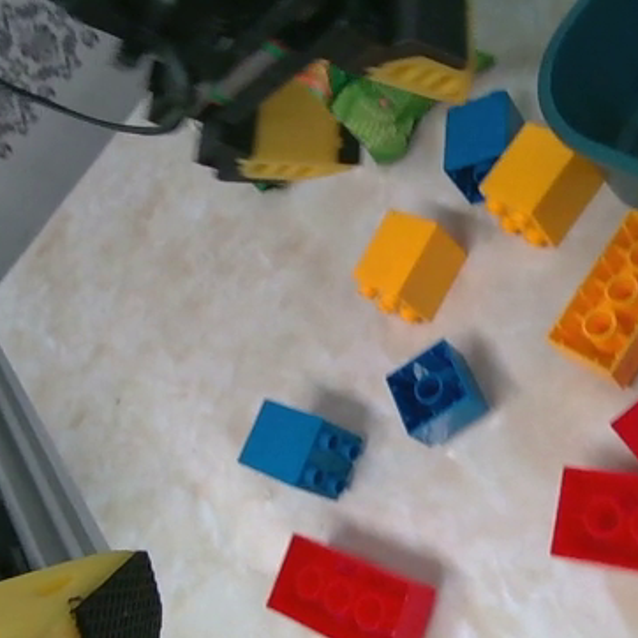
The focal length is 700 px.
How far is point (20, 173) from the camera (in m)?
0.593
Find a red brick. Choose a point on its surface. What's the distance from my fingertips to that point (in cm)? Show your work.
Where the fingertips would meet: pixel (426, 586), depth ≈ 9.3 cm
Red brick: pixel (353, 600), depth ≈ 26.8 cm
Forward = object depth − fingertip depth = 26.8 − 9.3 = 17.5 cm
Right of the fingertips ≈ -2.7 cm
Down from the fingertips ≈ 7.2 cm
Distance = √(forward² + right² + down²) = √(17.5² + (-2.7)² + 7.2²) = 19.1 cm
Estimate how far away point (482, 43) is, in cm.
39.5
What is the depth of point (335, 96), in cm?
42.1
